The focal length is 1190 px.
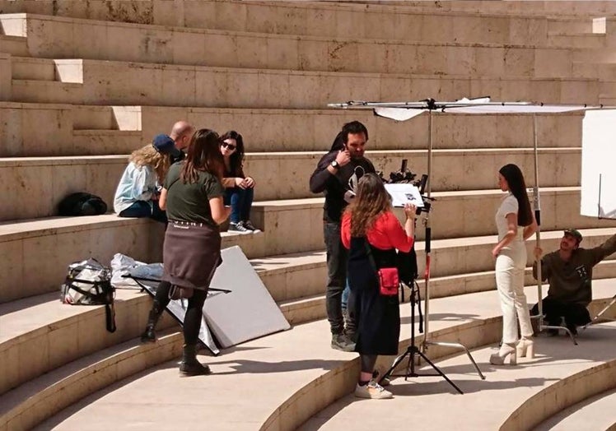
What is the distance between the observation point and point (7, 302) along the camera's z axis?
9.20 metres

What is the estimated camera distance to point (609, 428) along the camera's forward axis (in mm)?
9391

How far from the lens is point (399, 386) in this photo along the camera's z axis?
9.59 meters

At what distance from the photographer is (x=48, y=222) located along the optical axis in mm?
10234

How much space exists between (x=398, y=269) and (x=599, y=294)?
16.0ft

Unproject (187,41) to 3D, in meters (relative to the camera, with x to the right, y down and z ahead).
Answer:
(-1.42, -2.04, 13.95)

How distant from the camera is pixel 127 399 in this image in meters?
7.98

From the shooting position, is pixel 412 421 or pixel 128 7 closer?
pixel 412 421

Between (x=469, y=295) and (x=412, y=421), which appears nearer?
(x=412, y=421)

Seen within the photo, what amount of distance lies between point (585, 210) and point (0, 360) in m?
6.84

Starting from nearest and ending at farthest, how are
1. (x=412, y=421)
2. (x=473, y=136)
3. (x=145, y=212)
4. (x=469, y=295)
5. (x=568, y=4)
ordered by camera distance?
(x=412, y=421), (x=145, y=212), (x=469, y=295), (x=473, y=136), (x=568, y=4)

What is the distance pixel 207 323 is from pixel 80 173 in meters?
2.20

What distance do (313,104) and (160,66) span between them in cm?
232

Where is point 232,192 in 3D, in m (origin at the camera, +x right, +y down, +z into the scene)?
(-0.75, -0.23, 11.81)

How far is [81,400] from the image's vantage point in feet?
26.3

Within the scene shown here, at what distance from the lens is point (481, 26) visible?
700 inches

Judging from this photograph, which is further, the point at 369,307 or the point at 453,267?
the point at 453,267

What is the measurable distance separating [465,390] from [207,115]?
509cm

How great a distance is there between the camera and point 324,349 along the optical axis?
32.0 ft

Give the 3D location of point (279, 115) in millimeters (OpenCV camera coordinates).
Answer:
(-335, -1181, 14023)

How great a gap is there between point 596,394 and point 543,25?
9.27m

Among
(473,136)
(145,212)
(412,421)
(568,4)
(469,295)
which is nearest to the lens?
(412,421)

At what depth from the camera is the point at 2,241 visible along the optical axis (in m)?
9.11
